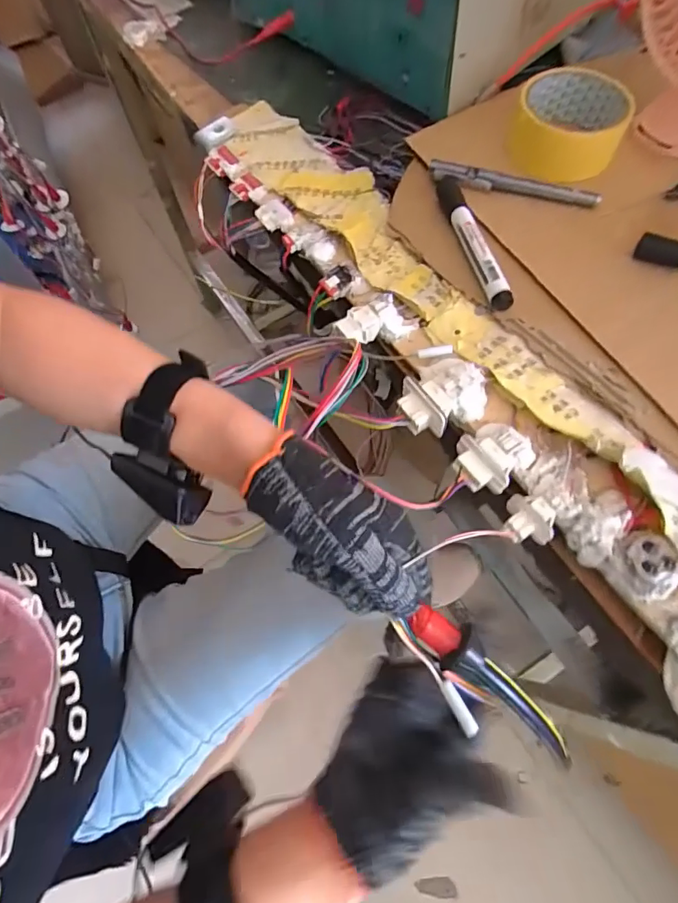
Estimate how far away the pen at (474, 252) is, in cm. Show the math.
Edge pixels: (440, 178), (506, 310)
Real size across the line of sight: about 11.7 cm
Size in the image = sqrt((506 - 440)^2 + (310 - 178)^2) = 148 px
Focal length: about 480 px
Depth = focal length * real size / size in the image = 480 * 11.7 / 148 = 37.9 cm
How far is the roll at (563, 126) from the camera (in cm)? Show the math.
Edge pixels: (510, 125), (630, 125)
Real size across the line of sight: about 10.4 cm
Size in the image = 630 - 510 = 120 px
Depth = focal length * real size / size in the image = 480 * 10.4 / 120 = 41.6 cm
